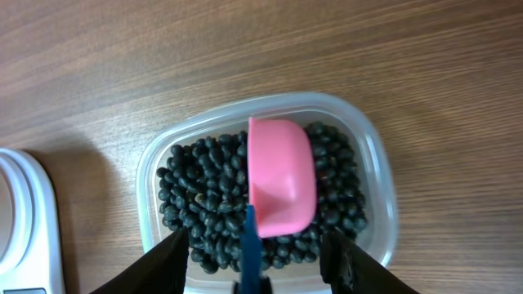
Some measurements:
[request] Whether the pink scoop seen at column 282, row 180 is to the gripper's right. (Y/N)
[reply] Y
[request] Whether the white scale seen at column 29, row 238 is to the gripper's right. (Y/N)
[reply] N
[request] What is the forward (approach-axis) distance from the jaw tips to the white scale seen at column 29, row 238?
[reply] 13.8cm
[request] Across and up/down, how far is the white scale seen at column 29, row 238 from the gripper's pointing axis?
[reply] 24.2cm left / 13.2cm down
